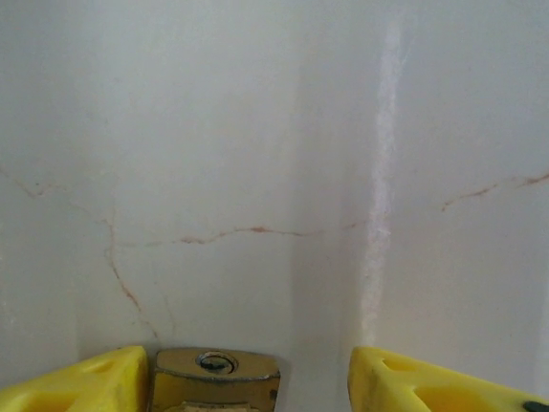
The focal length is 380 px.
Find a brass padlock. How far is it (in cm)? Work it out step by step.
Location: (214, 398)
Endpoints: (152, 401), (273, 409)
Size in pixels = sqrt((273 - 152)^2 + (409 - 401)^2) = 121 px
Physical size: about 2.8 cm
Distance from the camera = focal length * physical size / size in pixels = 380 * 2.8 / 121 = 8.8 cm
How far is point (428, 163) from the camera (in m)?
0.091
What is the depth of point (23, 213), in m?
0.081
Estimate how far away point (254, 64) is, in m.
0.081
